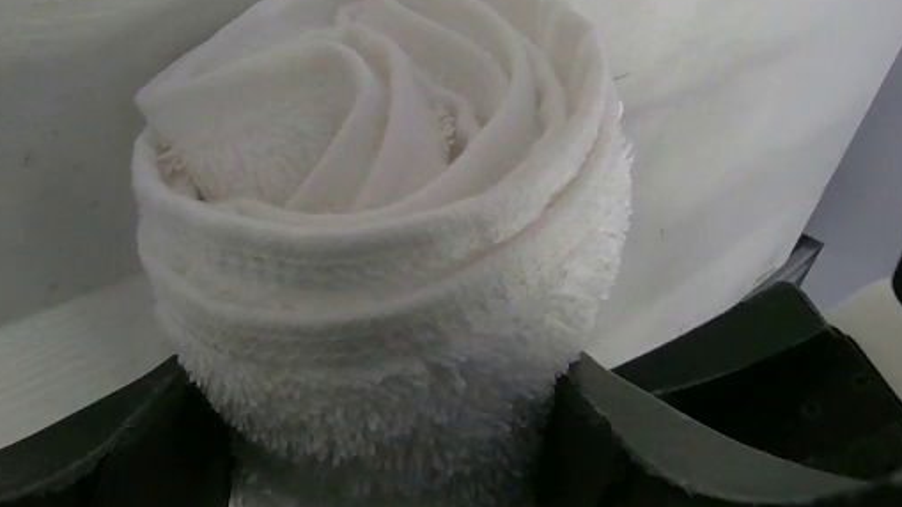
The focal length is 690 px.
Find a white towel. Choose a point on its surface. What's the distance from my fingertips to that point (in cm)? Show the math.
Where the fingertips would meet: at (386, 320), depth ≈ 14.8 cm
White towel: at (383, 169), depth ≈ 9.5 cm
Forward = object depth - fingertip depth = 9.5 - 14.8 = -5.3 cm
Right of the fingertips ≈ 0.3 cm
Down from the fingertips ≈ -2.9 cm
Distance = sqrt(forward^2 + right^2 + down^2) = sqrt((-5.3)^2 + 0.3^2 + (-2.9)^2) = 6.0 cm
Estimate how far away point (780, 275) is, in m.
0.635
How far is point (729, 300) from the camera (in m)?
0.563
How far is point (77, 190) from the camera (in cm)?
13.4
